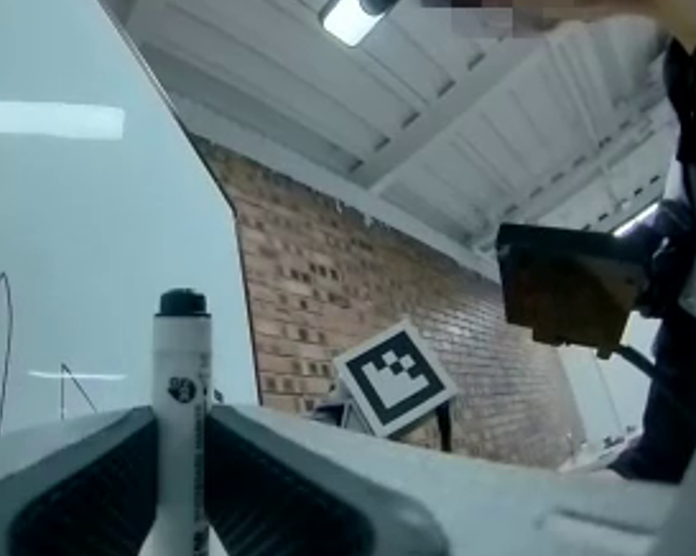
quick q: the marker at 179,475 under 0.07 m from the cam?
no
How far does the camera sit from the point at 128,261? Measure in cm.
Its depth is about 28.5 cm.
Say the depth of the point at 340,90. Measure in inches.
Somewhere near 79.4 in.
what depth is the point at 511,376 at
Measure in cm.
Depth: 305.4 cm.
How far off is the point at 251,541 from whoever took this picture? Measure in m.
Maybe 0.090 m.
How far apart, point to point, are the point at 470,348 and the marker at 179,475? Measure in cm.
My estimate is 275.1 cm.
